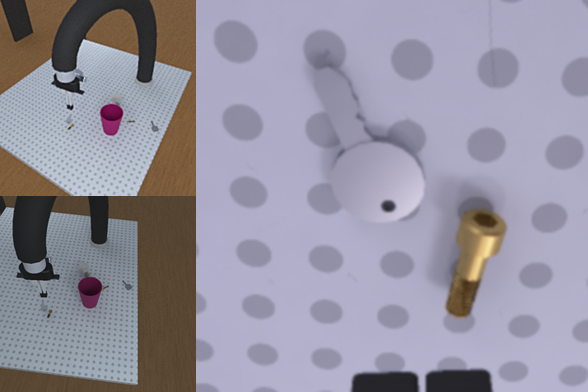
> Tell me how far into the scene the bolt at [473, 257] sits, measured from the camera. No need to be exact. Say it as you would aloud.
seventeen centimetres
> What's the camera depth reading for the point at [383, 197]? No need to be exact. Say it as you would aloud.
seventeen centimetres
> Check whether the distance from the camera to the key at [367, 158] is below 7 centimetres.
no
